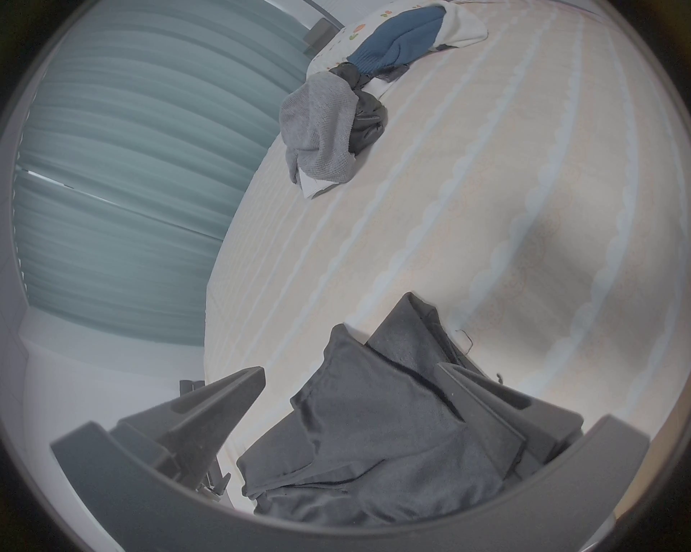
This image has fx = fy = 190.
Of point (259, 224) and point (334, 111), the camera is closer to point (334, 111).
The depth of point (255, 301) is 0.43 metres.
Seen from the camera, point (310, 286) lies at a depth of 0.27 metres.
The distance of point (334, 111) from point (259, 224) is about 0.45 metres.
Of the two, point (345, 343) and point (437, 283), the farther is point (345, 343).
From where the picture was taken, point (489, 133) is about 0.13 metres away.
The direct distance between point (489, 133) and point (255, 301) works out to 0.52 metres.
The Euclidean distance from point (345, 343) to point (437, 283) measures 0.11 metres.
